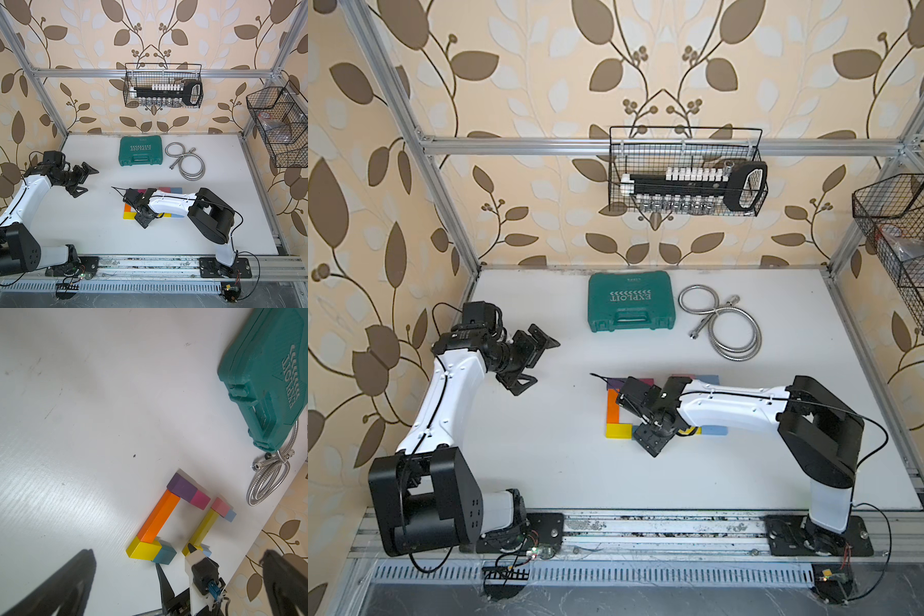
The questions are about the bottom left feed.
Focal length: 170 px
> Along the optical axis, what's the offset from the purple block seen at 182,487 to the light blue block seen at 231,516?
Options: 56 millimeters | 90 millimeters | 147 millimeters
147 millimeters
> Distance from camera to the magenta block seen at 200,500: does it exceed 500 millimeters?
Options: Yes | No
No
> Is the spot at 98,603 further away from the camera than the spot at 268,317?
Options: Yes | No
Yes
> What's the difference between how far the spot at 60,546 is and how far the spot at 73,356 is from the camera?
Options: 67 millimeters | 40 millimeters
67 millimeters
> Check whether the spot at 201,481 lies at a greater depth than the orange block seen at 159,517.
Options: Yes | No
Yes
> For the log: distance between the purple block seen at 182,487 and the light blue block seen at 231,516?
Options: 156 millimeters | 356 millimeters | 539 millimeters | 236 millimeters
236 millimeters
